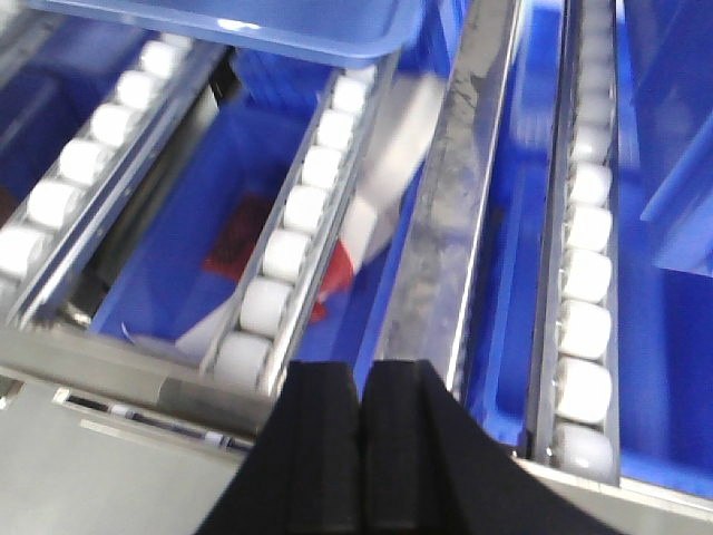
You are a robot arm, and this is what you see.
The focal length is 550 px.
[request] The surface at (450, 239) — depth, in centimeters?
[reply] 29.9 cm
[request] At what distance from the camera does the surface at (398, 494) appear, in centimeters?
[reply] 7.9 cm
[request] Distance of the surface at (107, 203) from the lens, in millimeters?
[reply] 362 mm
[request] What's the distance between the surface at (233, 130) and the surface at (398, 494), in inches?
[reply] 36.0 in
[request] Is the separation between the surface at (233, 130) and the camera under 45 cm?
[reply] nope
